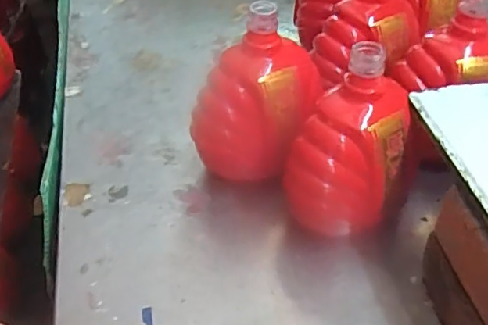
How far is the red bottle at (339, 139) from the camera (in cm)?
48.3
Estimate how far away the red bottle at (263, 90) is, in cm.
52.6
